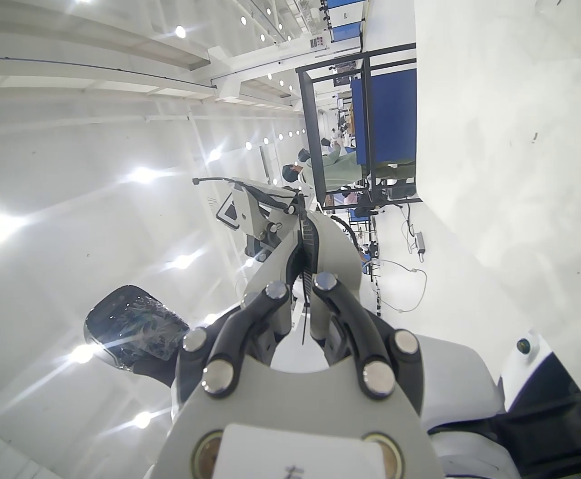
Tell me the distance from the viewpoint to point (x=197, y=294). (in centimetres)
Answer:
446.1
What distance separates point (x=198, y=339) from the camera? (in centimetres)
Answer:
7.6
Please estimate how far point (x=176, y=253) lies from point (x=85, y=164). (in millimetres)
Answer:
1930
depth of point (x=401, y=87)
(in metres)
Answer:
1.329
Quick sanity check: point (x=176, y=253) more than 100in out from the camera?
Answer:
Yes
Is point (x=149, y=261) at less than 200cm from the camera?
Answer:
No
